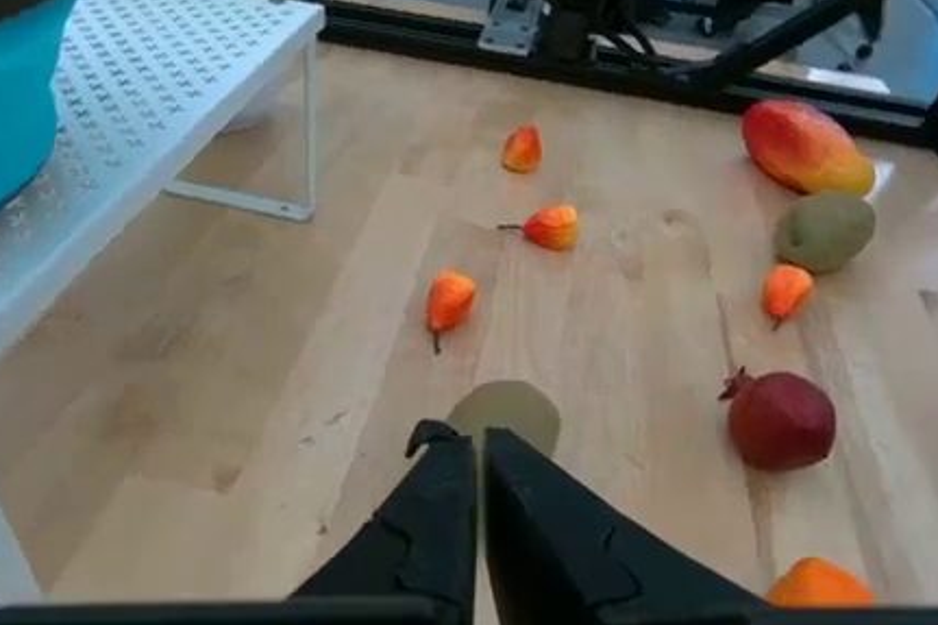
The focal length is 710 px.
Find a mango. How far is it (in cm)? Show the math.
Pixel: (801, 146)
Endpoints: (743, 118), (873, 183)
Size in pixels = √((873 − 743)² + (183 − 118)²) = 145 px
Real size ≈ 11.8 cm
Distance from the camera = focal length × real size ÷ size in pixels = 710 × 11.8 ÷ 145 = 57.8 cm
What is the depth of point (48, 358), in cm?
36.3
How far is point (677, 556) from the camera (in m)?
0.067
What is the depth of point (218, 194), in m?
0.490
